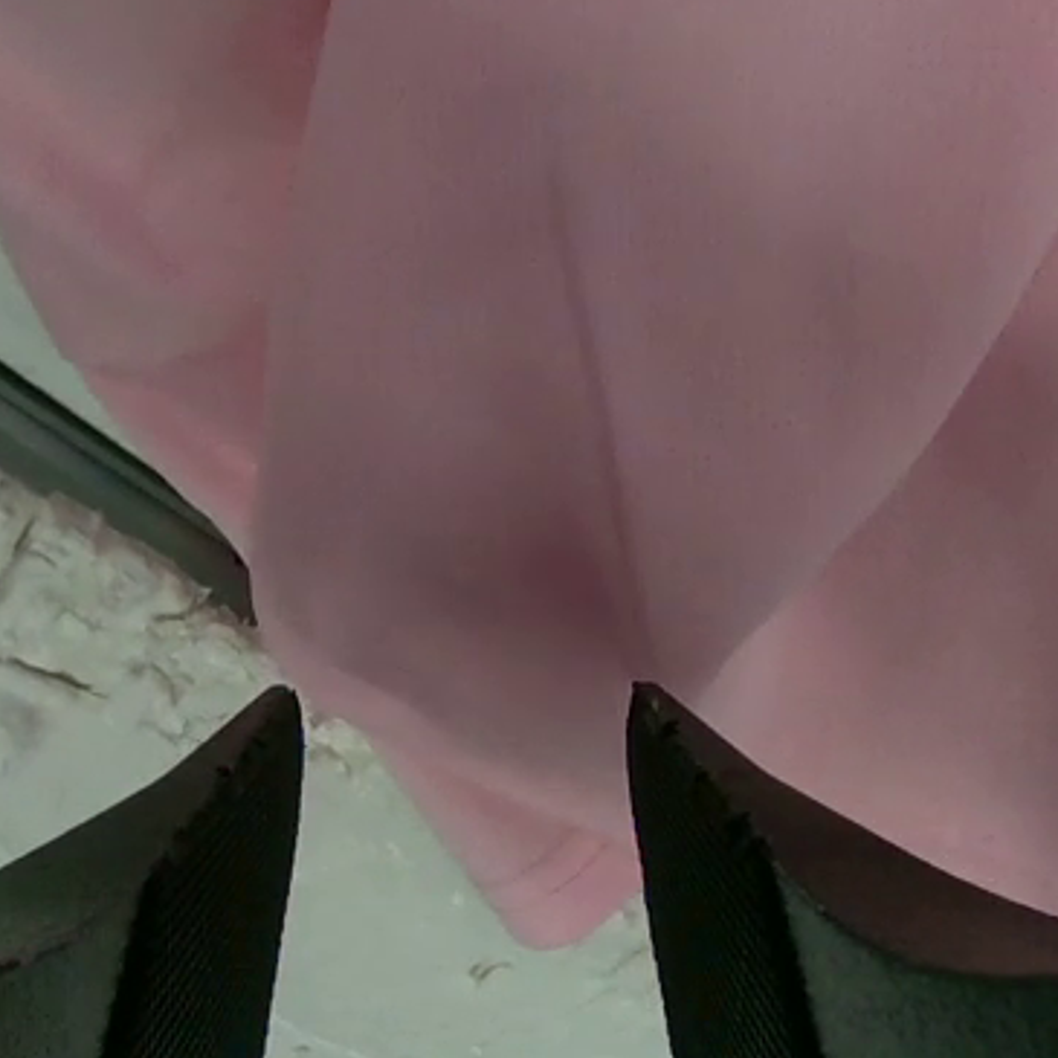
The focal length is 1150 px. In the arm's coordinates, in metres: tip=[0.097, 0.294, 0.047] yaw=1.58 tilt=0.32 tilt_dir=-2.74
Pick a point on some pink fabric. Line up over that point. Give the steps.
Pink fabric: at (786, 279)
Spot straight below the gripper: (484, 608)
Offset right in the picture ≈ 0.036 m
Offset up in the picture ≈ 0.050 m
Picture right, in the arm's axes = (cos(yaw), sin(yaw)) = (cos(1.58), sin(1.58)) = (-0.009, 1.000)
Picture up, in the arm's axes = (-sin(yaw), cos(yaw)) = (-1.000, -0.009)
Move = offset right × picture right + offset up × picture up = 0.036 × (-0.009, 1.000) + 0.050 × (-1.000, -0.009) = (-0.050, 0.036) m
New position = tip + move = (0.097, 0.294) + (-0.050, 0.036) = (0.047, 0.330) m
Length of the move = √((-0.050)² + 0.036²) = 0.062 m
Lined up already (within 0.02 m)? 0.062 ≥ 0.02, so no
